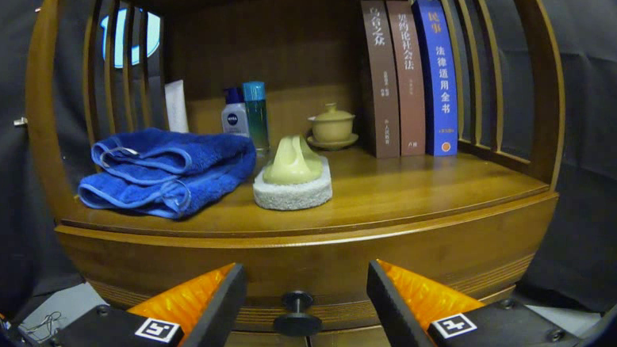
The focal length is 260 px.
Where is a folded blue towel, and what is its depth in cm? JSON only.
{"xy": [165, 172], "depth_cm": 23.1}
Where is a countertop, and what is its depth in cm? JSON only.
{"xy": [411, 192], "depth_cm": 22.8}
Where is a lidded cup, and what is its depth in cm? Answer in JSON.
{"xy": [333, 127], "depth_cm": 41.3}
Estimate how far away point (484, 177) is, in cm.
23.8
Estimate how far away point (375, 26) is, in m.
0.307
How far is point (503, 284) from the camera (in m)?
0.170
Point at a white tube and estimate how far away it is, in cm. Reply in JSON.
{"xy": [177, 104], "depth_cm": 42.0}
